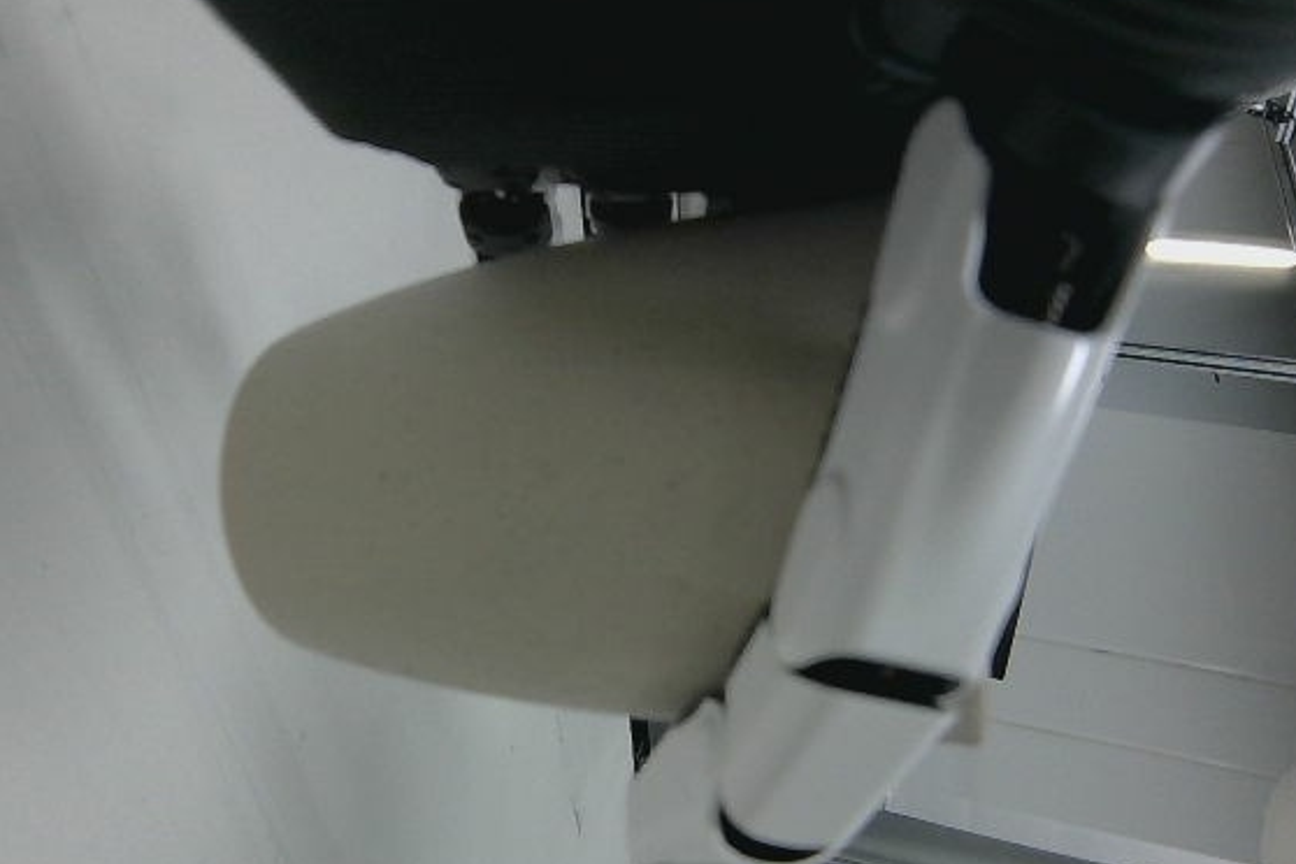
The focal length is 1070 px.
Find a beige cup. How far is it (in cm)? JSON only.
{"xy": [556, 488], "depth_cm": 11.7}
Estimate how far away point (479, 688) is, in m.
0.14
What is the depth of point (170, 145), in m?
0.33
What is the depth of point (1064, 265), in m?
0.07
